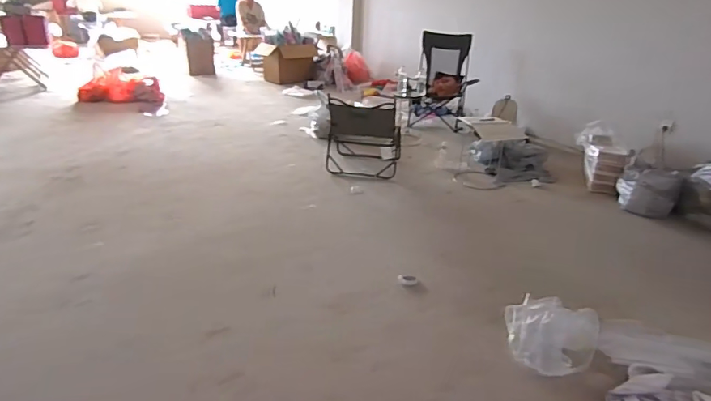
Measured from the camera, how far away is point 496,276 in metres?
2.155

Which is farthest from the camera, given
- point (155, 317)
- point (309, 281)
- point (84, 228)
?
point (84, 228)

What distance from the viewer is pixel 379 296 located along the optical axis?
6.979ft

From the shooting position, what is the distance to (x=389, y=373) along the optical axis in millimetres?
1879

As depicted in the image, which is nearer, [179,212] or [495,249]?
[495,249]

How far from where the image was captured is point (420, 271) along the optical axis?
7.403ft

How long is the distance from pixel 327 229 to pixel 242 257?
49.1 cm

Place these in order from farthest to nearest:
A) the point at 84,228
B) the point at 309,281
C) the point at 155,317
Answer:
the point at 84,228 > the point at 309,281 > the point at 155,317

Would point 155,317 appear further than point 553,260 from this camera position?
No

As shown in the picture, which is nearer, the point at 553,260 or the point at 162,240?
the point at 553,260

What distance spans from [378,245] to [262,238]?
613 millimetres

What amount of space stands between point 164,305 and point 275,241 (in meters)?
0.662

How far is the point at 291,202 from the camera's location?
9.641ft

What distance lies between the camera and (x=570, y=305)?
6.338 ft

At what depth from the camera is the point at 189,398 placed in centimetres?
165.0

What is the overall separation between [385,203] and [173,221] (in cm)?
118.2

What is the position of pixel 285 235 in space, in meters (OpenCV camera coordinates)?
(-0.372, 0.188, 2.569)

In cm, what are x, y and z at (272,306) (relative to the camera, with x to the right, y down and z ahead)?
(-34.8, 44.8, 203.3)

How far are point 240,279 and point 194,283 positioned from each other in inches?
7.60

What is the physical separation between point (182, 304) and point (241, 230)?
693 millimetres

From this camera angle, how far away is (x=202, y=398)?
5.403 ft

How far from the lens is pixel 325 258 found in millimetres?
2330

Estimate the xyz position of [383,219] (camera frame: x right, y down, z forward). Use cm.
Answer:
(15.7, 11.1, 266.7)
